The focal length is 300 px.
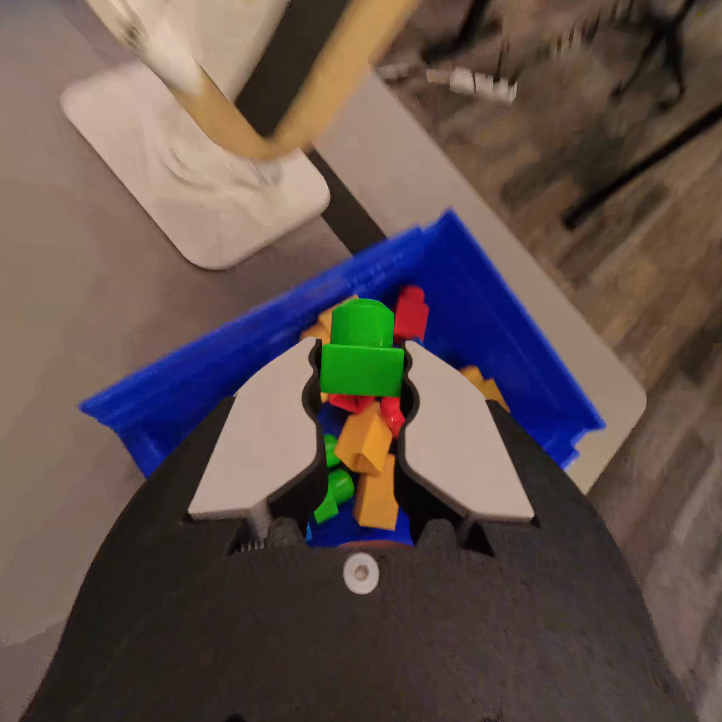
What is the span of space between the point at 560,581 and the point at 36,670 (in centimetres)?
35.6

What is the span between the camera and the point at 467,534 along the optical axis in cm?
6.5

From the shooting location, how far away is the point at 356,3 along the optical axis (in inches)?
4.47

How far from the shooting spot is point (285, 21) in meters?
0.124

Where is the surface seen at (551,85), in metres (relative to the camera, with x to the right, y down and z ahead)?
(1.016, -1.475, 1.620)

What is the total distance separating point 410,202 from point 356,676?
396 mm

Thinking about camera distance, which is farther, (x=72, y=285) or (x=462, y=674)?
(x=72, y=285)

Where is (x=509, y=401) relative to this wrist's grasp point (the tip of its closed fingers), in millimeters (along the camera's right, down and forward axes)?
(146, 47, 154)

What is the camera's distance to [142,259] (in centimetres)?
28.0

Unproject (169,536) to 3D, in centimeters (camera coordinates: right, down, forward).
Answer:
(-3.7, 3.4, 5.9)

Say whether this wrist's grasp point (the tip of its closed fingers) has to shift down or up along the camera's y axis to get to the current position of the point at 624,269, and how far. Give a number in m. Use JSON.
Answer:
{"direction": "up", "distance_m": 0.439}

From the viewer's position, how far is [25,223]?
26.4cm

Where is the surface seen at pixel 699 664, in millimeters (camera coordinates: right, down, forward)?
(1320, 1184, 1181)

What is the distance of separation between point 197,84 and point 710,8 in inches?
158.40

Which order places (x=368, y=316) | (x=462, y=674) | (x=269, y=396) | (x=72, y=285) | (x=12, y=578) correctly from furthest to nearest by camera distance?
1. (x=72, y=285)
2. (x=12, y=578)
3. (x=368, y=316)
4. (x=269, y=396)
5. (x=462, y=674)

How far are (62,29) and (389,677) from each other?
0.551 metres

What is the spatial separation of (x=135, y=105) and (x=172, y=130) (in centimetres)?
4.7

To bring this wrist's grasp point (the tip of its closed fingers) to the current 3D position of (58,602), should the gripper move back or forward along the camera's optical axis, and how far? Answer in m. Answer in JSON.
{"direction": "forward", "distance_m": 0.077}

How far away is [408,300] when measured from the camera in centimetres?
29.5

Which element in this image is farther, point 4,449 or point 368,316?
point 4,449

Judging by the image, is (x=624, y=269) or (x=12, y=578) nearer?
(x=12, y=578)

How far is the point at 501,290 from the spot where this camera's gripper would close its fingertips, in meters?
0.155

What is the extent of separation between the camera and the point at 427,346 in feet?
1.068

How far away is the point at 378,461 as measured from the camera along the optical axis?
248mm

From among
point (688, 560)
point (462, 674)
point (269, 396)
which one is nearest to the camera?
point (462, 674)

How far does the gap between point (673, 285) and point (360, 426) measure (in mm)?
2086

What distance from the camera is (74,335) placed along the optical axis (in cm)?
25.6
